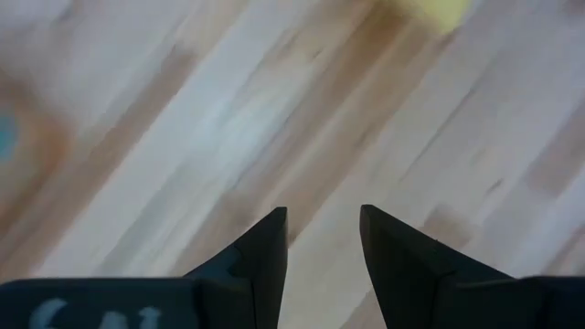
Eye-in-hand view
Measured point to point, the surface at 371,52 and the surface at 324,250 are 19.5 cm apart.
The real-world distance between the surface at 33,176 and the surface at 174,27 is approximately 18.3 cm.
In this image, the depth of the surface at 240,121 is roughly 28.2 cm.
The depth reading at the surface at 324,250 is 28.5 cm.
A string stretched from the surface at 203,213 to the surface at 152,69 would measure 14.6 cm.
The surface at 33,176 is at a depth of 25.7 cm.
